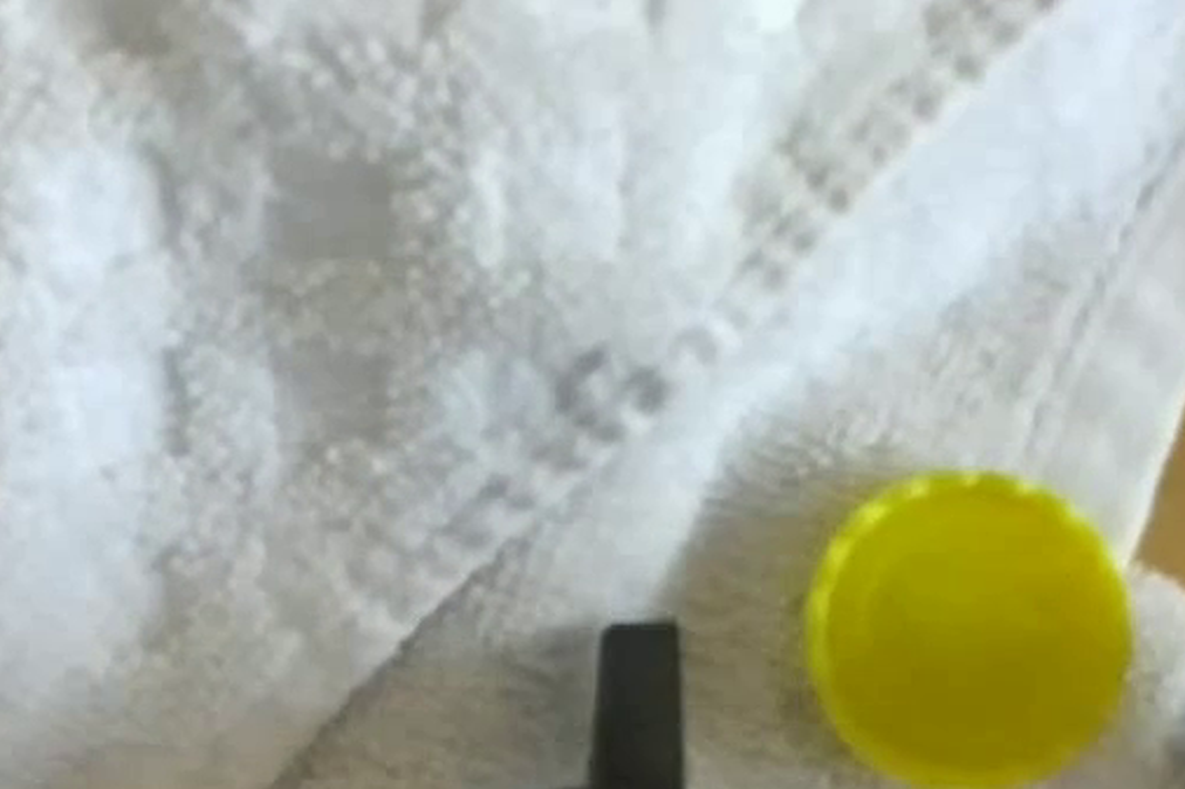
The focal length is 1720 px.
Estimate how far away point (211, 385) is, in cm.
13.8
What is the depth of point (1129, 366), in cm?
17.6
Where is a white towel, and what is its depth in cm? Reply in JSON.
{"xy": [87, 427], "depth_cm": 13.5}
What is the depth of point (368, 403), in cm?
14.0
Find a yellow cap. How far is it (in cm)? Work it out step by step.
Location: (970, 635)
Opposite edges: (804, 632), (1132, 632)
Apparent size = 1132 - 804 = 328 px
True size ≈ 3.1 cm
Distance from the camera = focal length * true size / apparent size = 1720 * 3.1 / 328 = 16.3 cm
